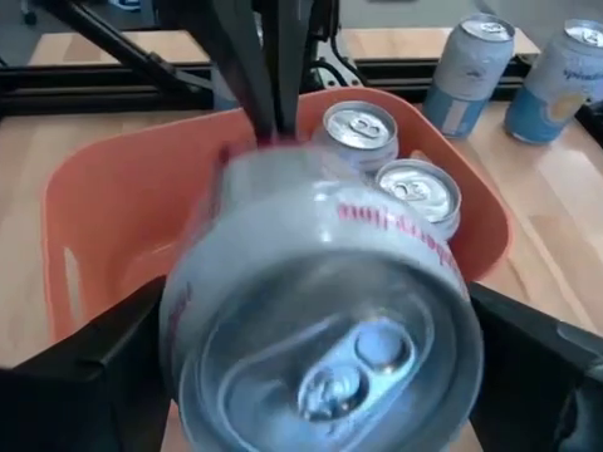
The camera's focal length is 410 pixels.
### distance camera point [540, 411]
It's 2.8 in away.

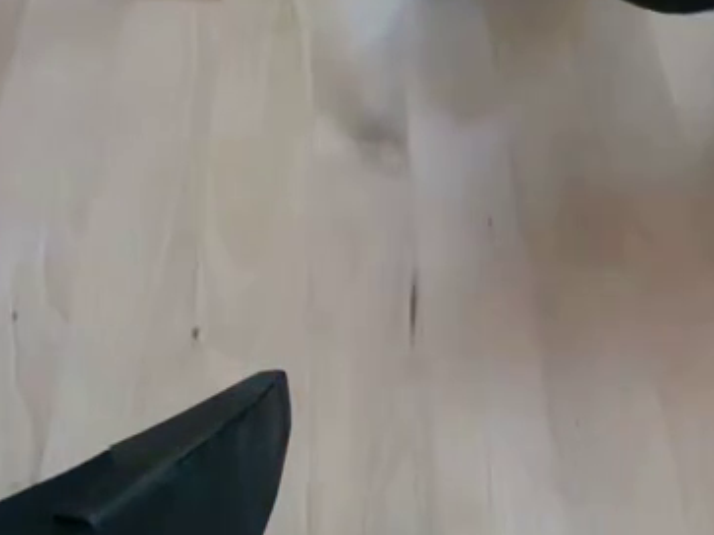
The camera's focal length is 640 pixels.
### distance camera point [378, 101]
It's 12.8 in away.

